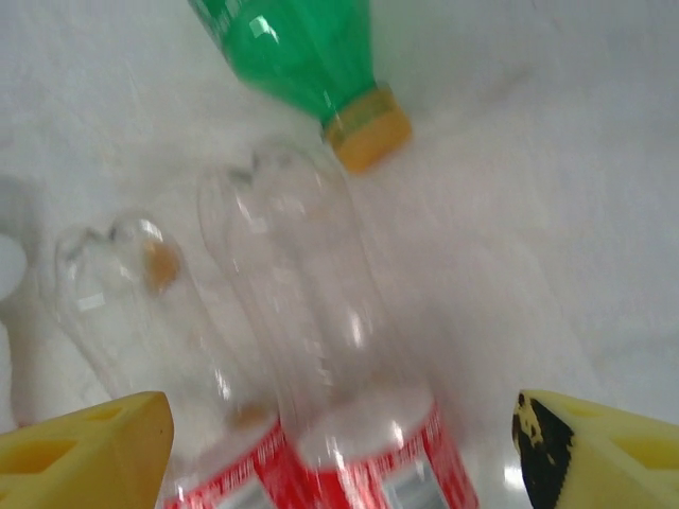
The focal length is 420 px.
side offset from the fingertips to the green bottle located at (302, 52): Left 1.3 cm
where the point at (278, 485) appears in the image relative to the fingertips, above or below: Below
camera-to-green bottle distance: 14.1 cm
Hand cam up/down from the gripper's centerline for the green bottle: Up
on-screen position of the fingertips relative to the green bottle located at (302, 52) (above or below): Below
